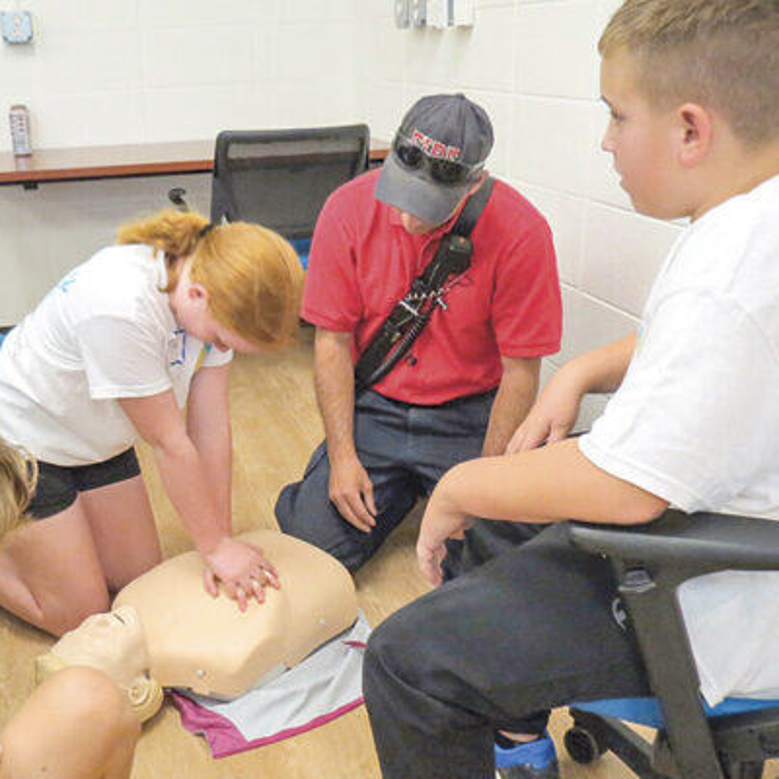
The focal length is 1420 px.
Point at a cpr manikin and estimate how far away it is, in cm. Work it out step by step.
Pixel: (213, 628)
Edge pixels: (37, 670), (353, 589)
Apparent size = √((353 − 37)² + (670 − 589)²) = 326 px
Actual size ≈ 53.3 cm
Distance from the camera = focal length × actual size ÷ apparent size = 1420 × 53.3 ÷ 326 = 232.2 cm
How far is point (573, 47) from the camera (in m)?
2.77
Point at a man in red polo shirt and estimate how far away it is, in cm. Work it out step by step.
Pixel: (450, 349)
Edge pixels: (357, 567), (466, 100)
Apparent size = √((466 − 357)² + (567 − 100)²) = 480 px
Actual size ≈ 89.3 cm
Distance from the camera = focal length × actual size ÷ apparent size = 1420 × 89.3 ÷ 480 = 264.2 cm
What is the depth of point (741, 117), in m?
1.65
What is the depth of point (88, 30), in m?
4.04
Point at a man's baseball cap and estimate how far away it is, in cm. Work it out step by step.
Pixel: (435, 156)
Edge pixels: (404, 209), (470, 102)
Apparent size = √((470 − 404)² + (209 − 102)²) = 126 px
Actual size ≈ 21.2 cm
Distance from the camera = focal length × actual size ÷ apparent size = 1420 × 21.2 ÷ 126 = 238.9 cm
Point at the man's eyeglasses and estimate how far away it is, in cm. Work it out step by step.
Pixel: (433, 164)
Edge pixels: (394, 148), (474, 176)
Apparent size = √((474 − 394)² + (176 − 148)²) = 85 px
Actual size ≈ 14.2 cm
Distance from the camera = focal length × actual size ÷ apparent size = 1420 × 14.2 ÷ 85 = 237.2 cm
